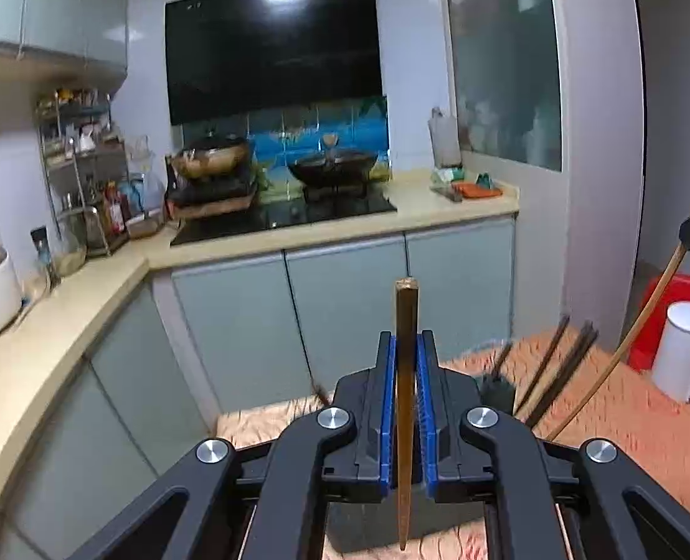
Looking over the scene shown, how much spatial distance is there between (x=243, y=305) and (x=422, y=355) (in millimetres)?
1111

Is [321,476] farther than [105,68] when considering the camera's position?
No

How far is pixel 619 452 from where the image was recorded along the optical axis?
2.24 inches

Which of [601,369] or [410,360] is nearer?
[410,360]

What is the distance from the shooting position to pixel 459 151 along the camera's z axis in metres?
1.50

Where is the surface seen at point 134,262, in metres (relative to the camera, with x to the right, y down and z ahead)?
(-0.639, -0.039, 1.032)

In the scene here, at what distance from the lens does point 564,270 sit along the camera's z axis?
95.1cm

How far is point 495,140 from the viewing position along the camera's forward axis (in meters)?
1.23

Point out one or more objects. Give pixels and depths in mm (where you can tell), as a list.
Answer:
- brown chopstick [405,399]: 117 mm
- orange rose-patterned cloth [682,452]: 322 mm
- white kettle [684,350]: 583 mm
- L-shaped kitchen counter [27,324]

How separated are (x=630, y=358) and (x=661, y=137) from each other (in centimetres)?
160.2

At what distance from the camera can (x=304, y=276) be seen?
1.15 meters

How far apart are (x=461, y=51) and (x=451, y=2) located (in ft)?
0.80

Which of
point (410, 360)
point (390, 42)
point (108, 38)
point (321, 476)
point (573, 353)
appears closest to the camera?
point (321, 476)

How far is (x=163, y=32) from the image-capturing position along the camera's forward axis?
1244 mm

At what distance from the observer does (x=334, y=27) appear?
124.2 cm

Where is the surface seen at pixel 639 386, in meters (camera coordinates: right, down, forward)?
(0.455, 0.181, 0.458)

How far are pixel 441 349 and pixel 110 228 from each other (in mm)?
1283

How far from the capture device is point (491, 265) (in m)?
1.22
